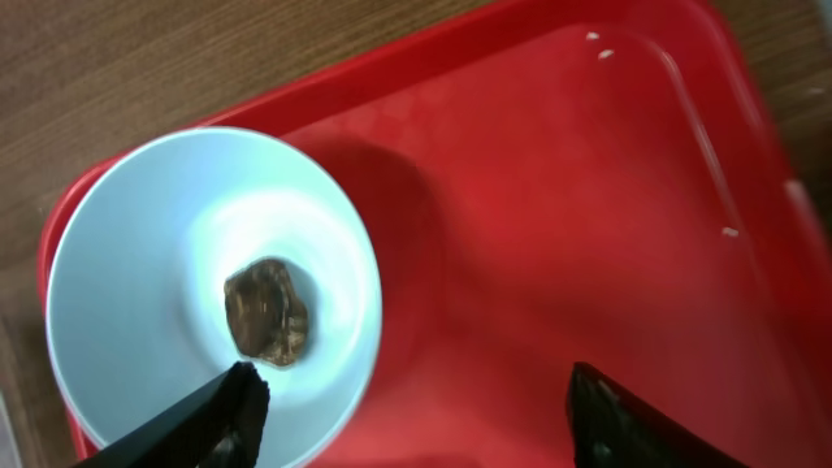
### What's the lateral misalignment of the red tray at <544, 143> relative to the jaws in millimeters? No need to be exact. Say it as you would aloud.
fifty-three millimetres to the right

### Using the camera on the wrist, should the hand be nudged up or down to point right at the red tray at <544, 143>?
up

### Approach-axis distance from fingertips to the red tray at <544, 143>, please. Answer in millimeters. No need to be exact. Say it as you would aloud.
one hundred two millimetres

